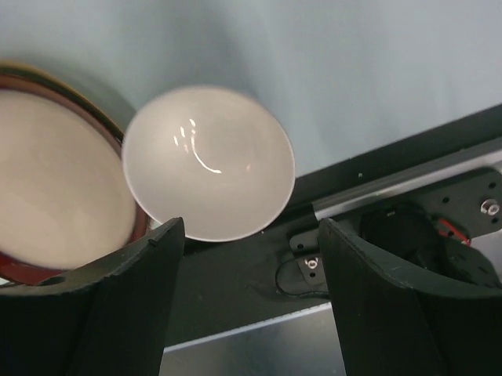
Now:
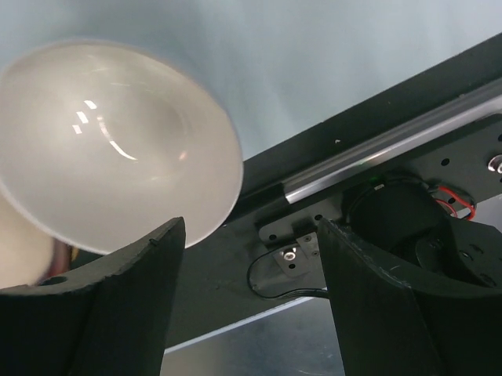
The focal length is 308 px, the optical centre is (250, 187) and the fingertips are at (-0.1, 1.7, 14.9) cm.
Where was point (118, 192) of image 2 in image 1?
[196, 191]
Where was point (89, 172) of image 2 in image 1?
[179, 174]
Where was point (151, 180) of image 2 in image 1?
[221, 184]
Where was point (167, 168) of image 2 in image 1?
[234, 177]
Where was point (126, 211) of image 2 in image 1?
[201, 205]
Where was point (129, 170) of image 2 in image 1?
[206, 176]
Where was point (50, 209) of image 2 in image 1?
[149, 195]
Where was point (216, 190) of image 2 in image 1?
[269, 197]
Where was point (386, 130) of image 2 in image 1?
[400, 170]
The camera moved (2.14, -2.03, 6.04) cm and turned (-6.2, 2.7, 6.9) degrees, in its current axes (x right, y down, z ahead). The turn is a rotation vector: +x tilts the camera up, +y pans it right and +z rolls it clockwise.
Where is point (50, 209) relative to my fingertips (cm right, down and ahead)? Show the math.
In image 1: (149, 195)
Lens distortion: small
Corrected for the turn = (149, 195) rotated by (6.2, -2.7, -6.9) degrees = (132, 175)
Disparity in x = 132 − 50 = 82 px
Pixels from centre = 132 − 250 = -118 px
Depth = (focal length × move right − pixels from centre × move ahead) ÷ disparity = (308 × 2.14 − (-118) × 6.04) ÷ 82 = (659.12 − (-712.72)) ÷ 82 = 1371.84 ÷ 82 = 16.7 cm
Right of the camera = (x − centre x) × depth ÷ focal length = (50 − 250) × 16.7 ÷ 308 = -10.8 cm
Down from the camera = (y − centre y) × depth ÷ focal length = (209 − 187) × 16.7 ÷ 308 = 1.2 cm
From the fingertips = (right, down, depth) − fingertips = (-10.8, 1.2, 16.7) − (-0.1, 1.7, 14.9) = (-10.7, -0.5, 1.8) cm
Between the fingers? no
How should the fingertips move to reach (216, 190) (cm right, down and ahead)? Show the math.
In image 1: (269, 197)
Lens distortion: small
Corrected for the turn = (269, 197) rotated by (6.2, -2.7, -6.9) degrees = (254, 162)
Disparity in x = 254 − 216 = 38 px
Pixels from centre = 254 − 250 = 4 px
Depth = (focal length × move right − pixels from centre × move ahead) ÷ disparity = (308 × 2.14 − 4 × 6.04) ÷ 38 = (659.12 − 24.16) ÷ 38 = 634.96 ÷ 38 = 16.7 cm
Right of the camera = (x − centre x) × depth ÷ focal length = (216 − 250) × 16.7 ÷ 308 = -1.8 cm
Down from the camera = (y − centre y) × depth ÷ focal length = (190 − 187) × 16.7 ÷ 308 = 0.2 cm
From the fingertips = (right, down, depth) − fingertips = (-1.8, 0.2, 16.7) − (-0.1, 1.7, 14.9) = (-1.7, -1.5, 1.8) cm
Between the fingers? no
